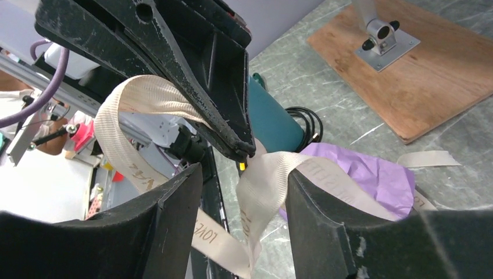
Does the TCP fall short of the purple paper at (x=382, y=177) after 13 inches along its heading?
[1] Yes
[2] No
[2] No
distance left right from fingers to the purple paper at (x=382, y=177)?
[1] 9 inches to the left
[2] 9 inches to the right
[2] 9 inches to the right
